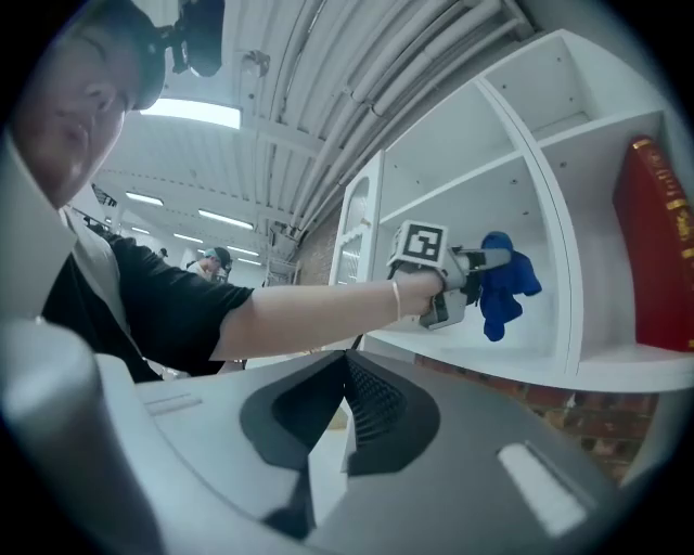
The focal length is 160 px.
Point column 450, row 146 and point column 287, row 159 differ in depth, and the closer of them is point column 450, row 146.
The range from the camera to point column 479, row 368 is 0.17 meters.
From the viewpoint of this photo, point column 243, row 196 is 2.61 meters away.
